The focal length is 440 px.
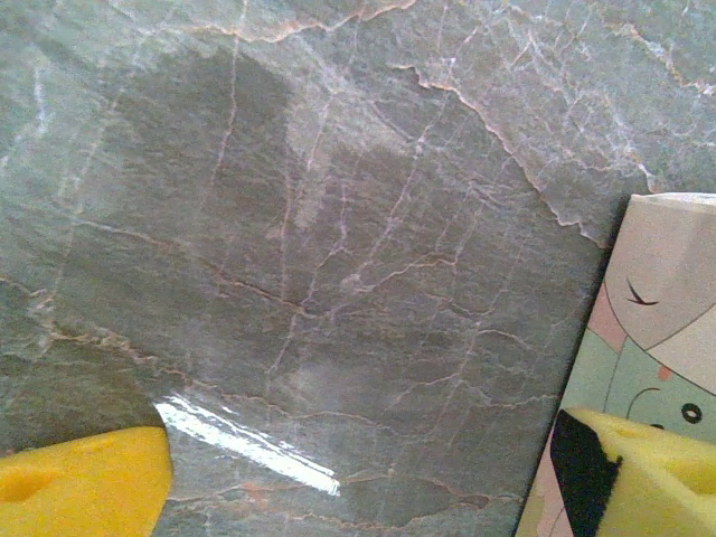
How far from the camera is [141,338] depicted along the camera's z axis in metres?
0.08

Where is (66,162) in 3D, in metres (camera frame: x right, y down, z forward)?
(-0.047, -0.018, 0.072)

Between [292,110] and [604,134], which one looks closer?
[292,110]

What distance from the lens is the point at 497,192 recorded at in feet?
0.33

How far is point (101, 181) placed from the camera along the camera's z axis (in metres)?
0.07

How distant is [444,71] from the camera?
8.7 cm

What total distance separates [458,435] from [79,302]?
9.5 centimetres

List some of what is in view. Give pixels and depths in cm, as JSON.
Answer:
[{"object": "bag", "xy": [655, 324], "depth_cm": 9.5}]

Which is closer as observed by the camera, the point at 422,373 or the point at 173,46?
the point at 173,46

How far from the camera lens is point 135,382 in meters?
0.09

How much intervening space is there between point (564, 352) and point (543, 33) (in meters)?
0.08

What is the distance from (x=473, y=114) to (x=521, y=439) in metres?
0.09

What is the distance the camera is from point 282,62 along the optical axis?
0.255 feet

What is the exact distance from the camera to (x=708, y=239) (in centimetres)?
8.7

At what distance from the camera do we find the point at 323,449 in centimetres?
10.5

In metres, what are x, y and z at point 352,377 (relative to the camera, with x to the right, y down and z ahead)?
(0.000, 0.025, 0.102)

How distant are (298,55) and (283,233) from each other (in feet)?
0.11
